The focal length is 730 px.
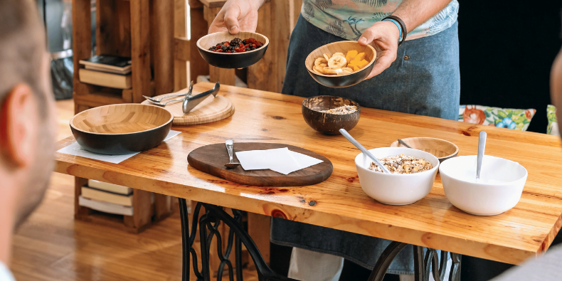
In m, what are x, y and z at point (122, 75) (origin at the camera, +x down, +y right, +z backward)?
(-0.28, -0.68, -3.12)

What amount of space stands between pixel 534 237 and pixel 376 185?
301mm

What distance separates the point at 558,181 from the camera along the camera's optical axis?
157 centimetres

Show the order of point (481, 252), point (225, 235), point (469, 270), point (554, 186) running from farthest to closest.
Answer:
1. point (225, 235)
2. point (469, 270)
3. point (554, 186)
4. point (481, 252)

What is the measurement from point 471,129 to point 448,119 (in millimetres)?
119

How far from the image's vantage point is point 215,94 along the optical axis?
6.72 feet

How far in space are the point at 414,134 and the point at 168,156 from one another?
0.60 metres

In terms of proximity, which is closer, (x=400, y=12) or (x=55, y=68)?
(x=400, y=12)

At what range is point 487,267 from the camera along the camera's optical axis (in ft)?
7.94

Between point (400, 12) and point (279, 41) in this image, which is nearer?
point (400, 12)

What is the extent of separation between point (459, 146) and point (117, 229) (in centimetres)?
195

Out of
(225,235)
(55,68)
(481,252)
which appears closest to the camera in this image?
(481,252)

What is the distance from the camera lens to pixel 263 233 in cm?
291

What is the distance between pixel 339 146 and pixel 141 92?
1.58m

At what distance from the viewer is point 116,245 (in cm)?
311

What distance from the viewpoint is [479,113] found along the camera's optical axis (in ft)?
9.43

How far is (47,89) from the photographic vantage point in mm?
769

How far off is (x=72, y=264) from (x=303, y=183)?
1.71 meters

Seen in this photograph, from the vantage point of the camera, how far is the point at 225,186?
1536 millimetres

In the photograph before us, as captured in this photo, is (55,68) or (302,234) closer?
(302,234)

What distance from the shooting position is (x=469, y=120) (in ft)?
9.39

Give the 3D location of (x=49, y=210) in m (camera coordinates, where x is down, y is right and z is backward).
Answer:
(0.33, -1.08, -3.44)

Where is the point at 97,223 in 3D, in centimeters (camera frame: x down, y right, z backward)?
(37, -82, -331)
